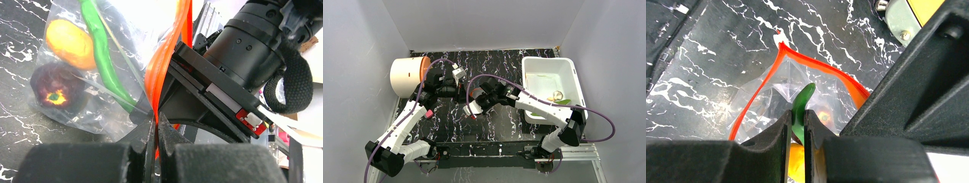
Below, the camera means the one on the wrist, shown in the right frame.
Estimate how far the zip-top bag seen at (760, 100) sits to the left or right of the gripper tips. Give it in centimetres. 8.2 centimetres to the left
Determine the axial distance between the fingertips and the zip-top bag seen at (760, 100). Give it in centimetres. 11.5 centimetres
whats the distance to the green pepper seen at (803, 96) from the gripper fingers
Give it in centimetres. 2.0 centimetres
